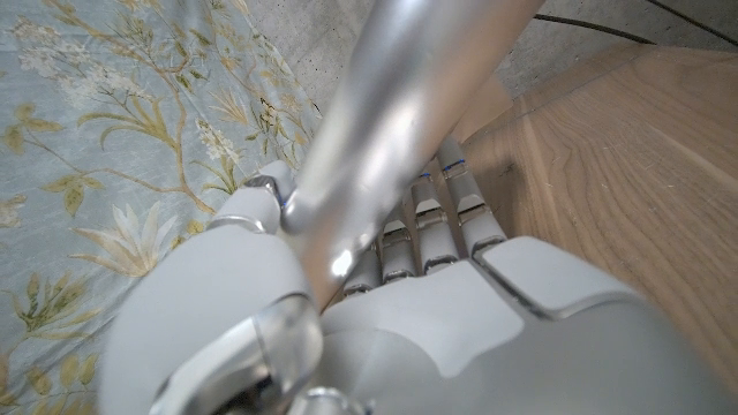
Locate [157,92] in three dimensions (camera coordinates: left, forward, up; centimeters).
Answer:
(38.4, 47.8, 20.7)

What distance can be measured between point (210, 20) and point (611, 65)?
92.9cm

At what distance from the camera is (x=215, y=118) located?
56.9 centimetres

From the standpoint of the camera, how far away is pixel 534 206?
295mm

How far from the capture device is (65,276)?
1.024ft

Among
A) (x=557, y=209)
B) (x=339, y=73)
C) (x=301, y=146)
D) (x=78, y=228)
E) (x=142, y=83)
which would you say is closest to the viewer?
(x=557, y=209)

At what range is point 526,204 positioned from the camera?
0.308 m

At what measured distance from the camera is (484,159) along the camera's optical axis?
1.640ft

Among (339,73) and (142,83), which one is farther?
(339,73)

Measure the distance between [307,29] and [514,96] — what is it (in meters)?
0.735

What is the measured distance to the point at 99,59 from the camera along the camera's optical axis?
0.417m

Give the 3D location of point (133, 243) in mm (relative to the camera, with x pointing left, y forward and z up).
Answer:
(337, 375, -41)

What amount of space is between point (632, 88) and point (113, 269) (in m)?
0.779

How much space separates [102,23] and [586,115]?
0.813 meters

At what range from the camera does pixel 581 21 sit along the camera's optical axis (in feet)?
2.121

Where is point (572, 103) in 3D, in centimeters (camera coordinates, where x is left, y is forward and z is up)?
(-37.6, 46.3, 18.3)

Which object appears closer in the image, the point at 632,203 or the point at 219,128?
the point at 632,203

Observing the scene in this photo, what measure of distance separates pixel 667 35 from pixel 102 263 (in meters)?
1.192

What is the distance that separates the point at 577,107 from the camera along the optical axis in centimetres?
43.7

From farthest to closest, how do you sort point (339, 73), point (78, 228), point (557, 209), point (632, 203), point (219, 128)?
point (339, 73) > point (219, 128) > point (78, 228) > point (557, 209) > point (632, 203)

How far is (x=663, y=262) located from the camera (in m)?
0.167

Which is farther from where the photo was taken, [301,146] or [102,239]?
[301,146]
